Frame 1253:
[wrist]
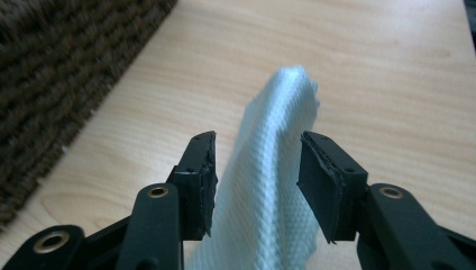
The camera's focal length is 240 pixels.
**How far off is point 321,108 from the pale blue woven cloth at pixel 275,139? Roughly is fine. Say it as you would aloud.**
ten centimetres

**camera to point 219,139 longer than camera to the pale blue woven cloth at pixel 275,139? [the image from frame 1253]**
yes

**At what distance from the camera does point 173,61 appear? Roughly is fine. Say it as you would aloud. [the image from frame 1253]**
twenty-one centimetres

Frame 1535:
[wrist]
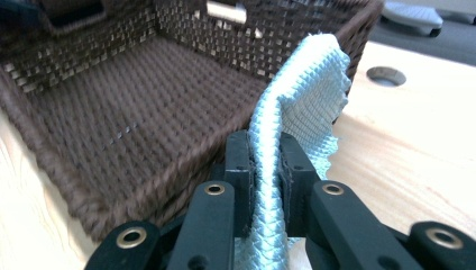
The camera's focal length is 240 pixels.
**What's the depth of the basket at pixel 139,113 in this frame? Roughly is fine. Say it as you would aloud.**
thirty-one centimetres

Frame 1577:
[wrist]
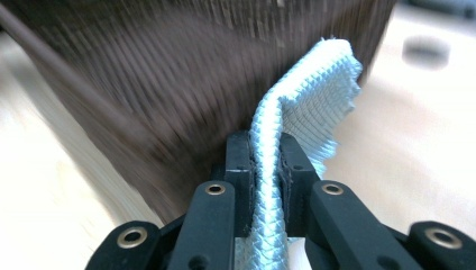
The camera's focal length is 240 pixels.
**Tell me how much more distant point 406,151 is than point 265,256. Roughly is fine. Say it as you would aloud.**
fourteen centimetres

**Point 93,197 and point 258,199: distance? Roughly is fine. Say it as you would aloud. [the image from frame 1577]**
nineteen centimetres

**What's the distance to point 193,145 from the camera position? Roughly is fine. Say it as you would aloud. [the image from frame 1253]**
nine centimetres

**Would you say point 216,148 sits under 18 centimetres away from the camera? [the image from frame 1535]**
yes

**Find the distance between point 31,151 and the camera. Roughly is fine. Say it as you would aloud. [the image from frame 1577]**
twenty-five centimetres

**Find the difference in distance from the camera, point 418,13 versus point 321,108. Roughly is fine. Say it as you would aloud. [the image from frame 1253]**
six centimetres

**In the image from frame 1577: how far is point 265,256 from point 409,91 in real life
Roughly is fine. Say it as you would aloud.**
twenty-seven centimetres

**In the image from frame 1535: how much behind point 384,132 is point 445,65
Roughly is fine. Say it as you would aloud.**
eight centimetres

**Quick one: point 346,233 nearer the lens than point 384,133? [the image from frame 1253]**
yes

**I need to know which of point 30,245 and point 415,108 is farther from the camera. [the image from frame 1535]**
point 415,108

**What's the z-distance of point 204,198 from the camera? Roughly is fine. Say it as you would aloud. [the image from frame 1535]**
seven centimetres

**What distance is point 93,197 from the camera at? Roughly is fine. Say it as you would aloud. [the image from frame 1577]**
twenty-one centimetres

